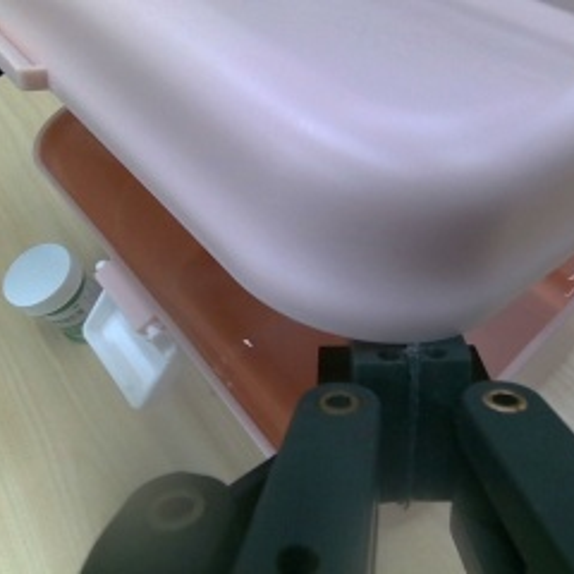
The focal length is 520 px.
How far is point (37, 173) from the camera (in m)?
0.409
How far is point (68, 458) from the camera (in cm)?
28.9
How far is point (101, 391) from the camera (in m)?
0.305
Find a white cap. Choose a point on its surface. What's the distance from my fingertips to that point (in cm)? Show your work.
Where the fingertips would meet: pixel (384, 316), depth: about 11.2 cm
White cap: pixel (44, 278), depth: about 28.3 cm
Ahead = object depth - fingertip depth = 28.3 - 11.2 = 17.1 cm
Right of the fingertips: about -17.2 cm
Down from the fingertips: about -1.1 cm
Total distance = sqrt(ahead^2 + right^2 + down^2) = sqrt(17.1^2 + (-17.2)^2 + (-1.1)^2) = 24.3 cm
